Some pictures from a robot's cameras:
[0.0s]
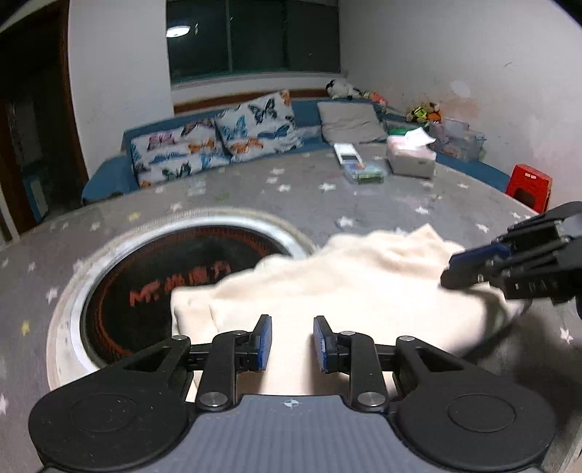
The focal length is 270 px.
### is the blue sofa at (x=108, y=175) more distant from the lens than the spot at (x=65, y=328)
yes

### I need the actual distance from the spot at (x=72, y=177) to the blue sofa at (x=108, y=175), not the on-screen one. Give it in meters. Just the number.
2.02

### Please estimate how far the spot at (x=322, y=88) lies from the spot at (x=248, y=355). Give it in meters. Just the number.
2.79

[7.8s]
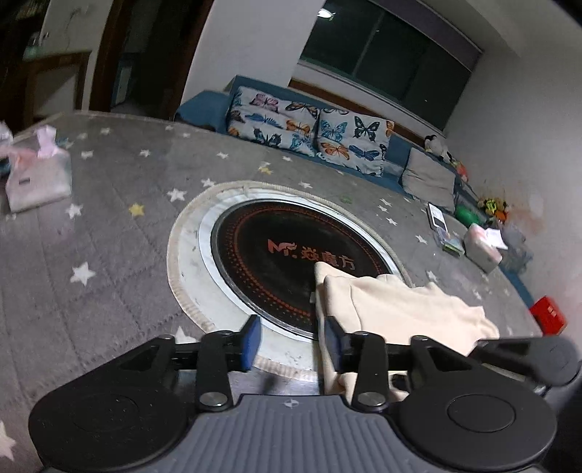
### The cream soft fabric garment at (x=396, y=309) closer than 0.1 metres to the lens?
no

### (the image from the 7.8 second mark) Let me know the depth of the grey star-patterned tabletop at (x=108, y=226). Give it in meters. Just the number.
0.22

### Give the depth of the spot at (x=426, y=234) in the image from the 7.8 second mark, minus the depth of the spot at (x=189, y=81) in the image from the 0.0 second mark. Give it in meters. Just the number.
-1.45

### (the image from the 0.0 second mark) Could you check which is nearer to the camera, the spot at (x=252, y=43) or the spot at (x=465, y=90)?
spot at (x=465, y=90)

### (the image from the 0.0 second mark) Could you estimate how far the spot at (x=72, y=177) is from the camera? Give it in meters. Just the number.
2.25

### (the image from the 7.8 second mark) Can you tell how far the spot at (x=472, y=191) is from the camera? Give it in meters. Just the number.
2.12

